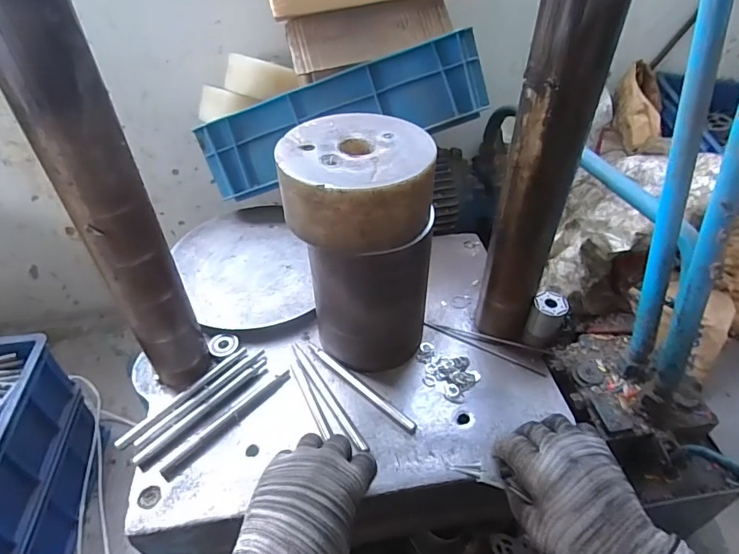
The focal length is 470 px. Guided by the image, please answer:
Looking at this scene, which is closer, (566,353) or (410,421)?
(410,421)

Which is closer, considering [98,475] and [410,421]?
[410,421]

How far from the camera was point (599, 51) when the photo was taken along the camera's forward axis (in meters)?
0.362

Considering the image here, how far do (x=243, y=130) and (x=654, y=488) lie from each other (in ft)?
2.520

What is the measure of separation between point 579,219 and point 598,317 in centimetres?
15.7

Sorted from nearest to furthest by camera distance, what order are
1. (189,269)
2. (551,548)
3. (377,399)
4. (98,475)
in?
(551,548)
(377,399)
(189,269)
(98,475)

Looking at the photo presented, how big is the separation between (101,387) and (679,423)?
106.6cm

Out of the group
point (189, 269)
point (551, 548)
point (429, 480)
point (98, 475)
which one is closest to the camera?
point (551, 548)

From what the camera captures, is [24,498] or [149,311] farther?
[24,498]

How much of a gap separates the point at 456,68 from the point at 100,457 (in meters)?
0.933

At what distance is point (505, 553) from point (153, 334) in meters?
0.522

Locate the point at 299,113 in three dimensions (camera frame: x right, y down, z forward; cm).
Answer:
(-10.3, -24.0, 68.6)

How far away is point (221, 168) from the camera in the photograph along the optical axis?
2.335ft

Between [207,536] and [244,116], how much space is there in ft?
1.774

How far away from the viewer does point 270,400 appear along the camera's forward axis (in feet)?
1.720

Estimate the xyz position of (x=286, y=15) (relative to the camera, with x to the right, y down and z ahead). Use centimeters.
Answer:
(-11.6, -36.4, 64.9)

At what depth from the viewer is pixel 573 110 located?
39.2 centimetres

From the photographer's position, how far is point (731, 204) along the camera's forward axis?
436 mm

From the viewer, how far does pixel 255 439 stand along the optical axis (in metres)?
0.493

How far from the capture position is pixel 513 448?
1.338 feet

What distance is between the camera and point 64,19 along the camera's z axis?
30.6 centimetres

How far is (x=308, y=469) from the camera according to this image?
388 millimetres

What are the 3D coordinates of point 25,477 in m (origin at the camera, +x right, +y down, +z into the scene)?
(-0.532, 0.311, 0.721)
